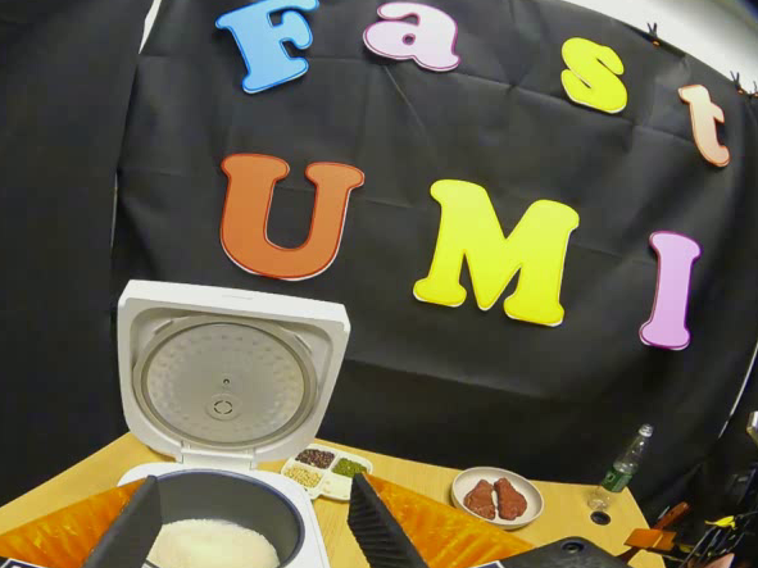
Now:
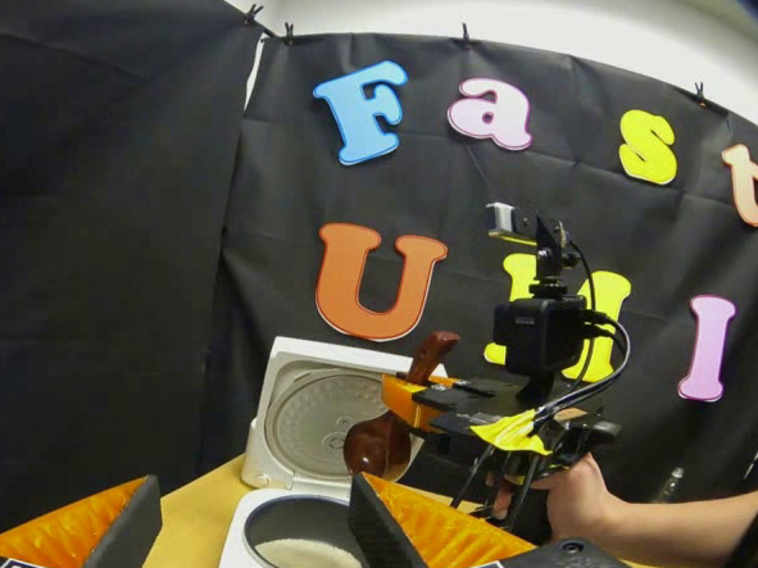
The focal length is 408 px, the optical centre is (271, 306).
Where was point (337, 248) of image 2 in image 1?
[242, 180]
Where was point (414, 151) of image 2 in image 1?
[326, 75]
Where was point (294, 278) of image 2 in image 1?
[196, 217]
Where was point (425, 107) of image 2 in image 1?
[338, 30]
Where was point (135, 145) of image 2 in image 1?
[16, 92]
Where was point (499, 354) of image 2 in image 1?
[430, 291]
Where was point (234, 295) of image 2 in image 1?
[134, 240]
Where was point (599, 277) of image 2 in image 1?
[542, 206]
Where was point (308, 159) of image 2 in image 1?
[211, 91]
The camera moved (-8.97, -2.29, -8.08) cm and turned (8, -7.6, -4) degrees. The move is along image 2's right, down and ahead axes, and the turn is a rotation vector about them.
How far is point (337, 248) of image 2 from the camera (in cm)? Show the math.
Match in image 1: (242, 180)
Lens distortion: too large to triangulate
Depth by eye ≈ 96.0 cm
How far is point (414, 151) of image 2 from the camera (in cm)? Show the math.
Match in image 1: (326, 75)
Lens distortion: too large to triangulate
Depth by eye ≈ 89.6 cm
